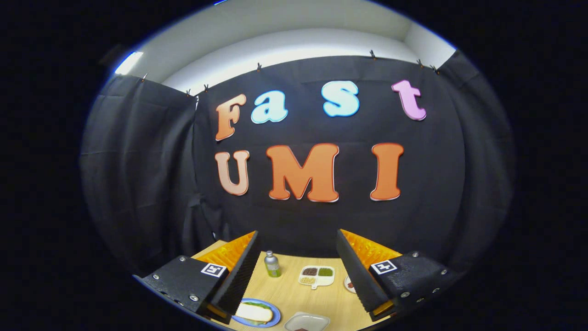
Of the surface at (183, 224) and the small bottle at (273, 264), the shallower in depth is the small bottle at (273, 264).
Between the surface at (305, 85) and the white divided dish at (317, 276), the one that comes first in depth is the white divided dish at (317, 276).
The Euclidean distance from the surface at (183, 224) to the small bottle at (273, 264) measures 855 mm.
